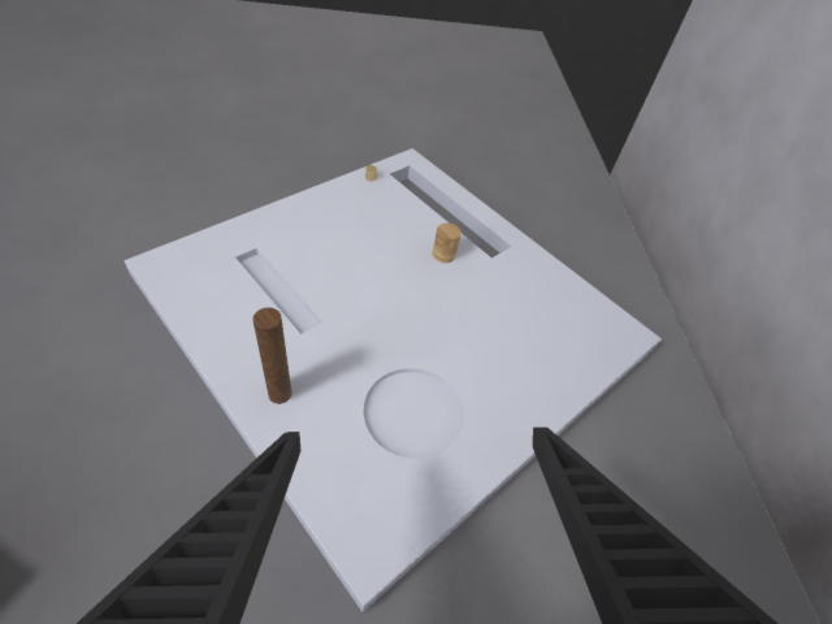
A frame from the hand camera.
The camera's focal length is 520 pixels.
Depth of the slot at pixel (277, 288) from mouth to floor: 0.4 centimetres
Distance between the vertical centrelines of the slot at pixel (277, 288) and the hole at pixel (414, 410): 8.9 centimetres
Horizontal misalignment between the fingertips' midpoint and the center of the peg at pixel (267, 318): 7.0 centimetres
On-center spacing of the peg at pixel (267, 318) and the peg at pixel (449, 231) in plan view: 11.3 centimetres
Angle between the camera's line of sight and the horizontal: 50 deg
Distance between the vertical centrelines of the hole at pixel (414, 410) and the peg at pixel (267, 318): 5.5 centimetres
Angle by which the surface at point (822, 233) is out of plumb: 0 deg
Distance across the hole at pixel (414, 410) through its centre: 4.1 centimetres
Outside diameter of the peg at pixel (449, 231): 1.2 centimetres
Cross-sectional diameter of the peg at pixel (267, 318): 0.9 centimetres
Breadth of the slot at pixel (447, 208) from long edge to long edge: 1.6 centimetres
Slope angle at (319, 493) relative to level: 0 deg
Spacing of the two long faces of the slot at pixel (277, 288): 1.2 centimetres
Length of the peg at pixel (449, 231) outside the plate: 1.7 centimetres
